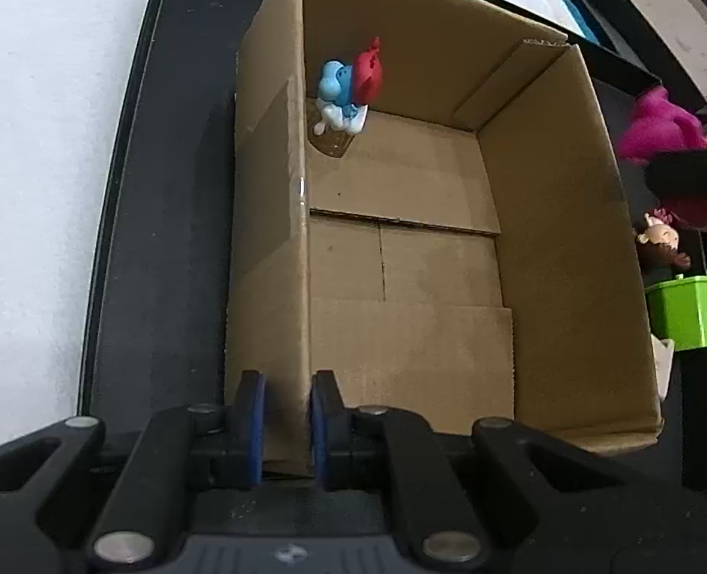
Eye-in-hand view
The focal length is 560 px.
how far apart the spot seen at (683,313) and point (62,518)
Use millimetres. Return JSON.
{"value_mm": 390}

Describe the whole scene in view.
A black gripper with blue-edged fingers is positioned around the near wall of an open cardboard box. Inside the box, near the far left corner, is a small blue, white and red figurine. Other colourful items, including pink and bright green ones, sit to the right of the box on a dark surface.

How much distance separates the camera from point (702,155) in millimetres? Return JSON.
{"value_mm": 171}

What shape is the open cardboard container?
It is a rectangular box with an open top.

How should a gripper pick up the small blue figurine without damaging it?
Grip its body gently.

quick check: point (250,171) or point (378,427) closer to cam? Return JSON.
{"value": "point (378,427)"}

